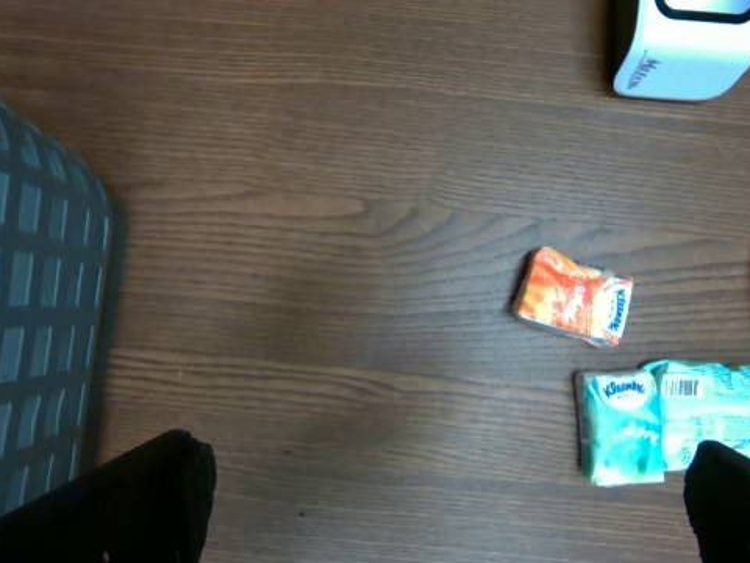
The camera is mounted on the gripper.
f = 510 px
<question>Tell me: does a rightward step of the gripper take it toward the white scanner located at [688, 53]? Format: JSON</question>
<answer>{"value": true}</answer>
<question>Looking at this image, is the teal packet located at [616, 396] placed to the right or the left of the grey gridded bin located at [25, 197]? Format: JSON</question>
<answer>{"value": "right"}</answer>
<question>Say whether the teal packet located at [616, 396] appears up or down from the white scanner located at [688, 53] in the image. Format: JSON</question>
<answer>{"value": "down"}</answer>
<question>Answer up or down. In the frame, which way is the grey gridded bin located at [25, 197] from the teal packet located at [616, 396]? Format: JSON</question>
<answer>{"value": "up"}</answer>
